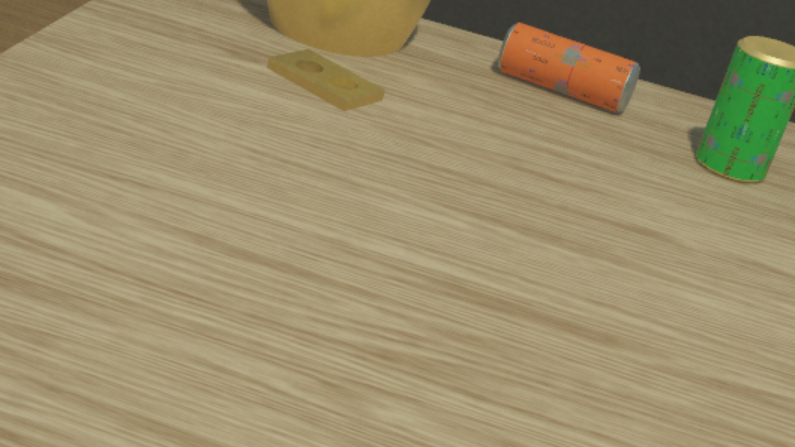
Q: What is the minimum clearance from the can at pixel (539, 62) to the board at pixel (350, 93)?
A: 167 millimeters
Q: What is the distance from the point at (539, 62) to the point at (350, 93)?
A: 226 millimeters
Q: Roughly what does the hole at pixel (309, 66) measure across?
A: 27 millimeters
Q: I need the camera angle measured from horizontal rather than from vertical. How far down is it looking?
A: 28°
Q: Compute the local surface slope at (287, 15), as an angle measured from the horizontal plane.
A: 72°
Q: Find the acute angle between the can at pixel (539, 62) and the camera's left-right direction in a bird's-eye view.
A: 23°
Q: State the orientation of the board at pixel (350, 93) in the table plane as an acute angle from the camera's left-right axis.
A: 40°
